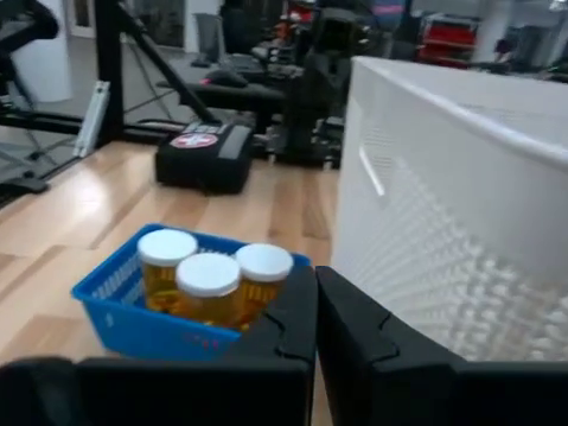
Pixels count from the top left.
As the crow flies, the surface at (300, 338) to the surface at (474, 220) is 6 cm.
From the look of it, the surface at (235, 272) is 28 cm from the camera.
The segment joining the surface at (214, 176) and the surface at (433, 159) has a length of 46 cm.
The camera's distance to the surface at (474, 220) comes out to 10 cm.
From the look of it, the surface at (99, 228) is 45 cm from the camera.
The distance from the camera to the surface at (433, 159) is 13 cm.
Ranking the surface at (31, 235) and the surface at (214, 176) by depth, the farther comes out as the surface at (214, 176).
